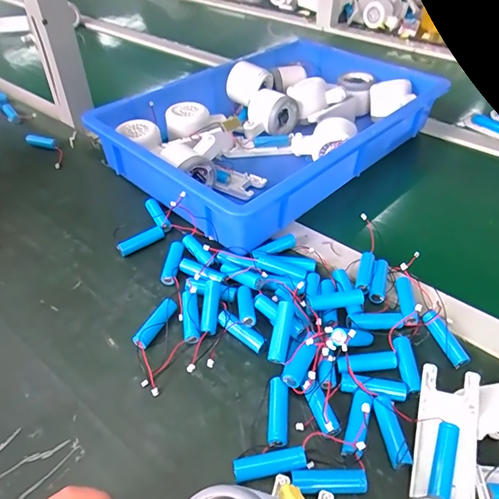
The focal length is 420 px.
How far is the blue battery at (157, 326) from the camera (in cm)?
38.0
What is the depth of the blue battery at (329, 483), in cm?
28.9
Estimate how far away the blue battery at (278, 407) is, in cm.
32.3
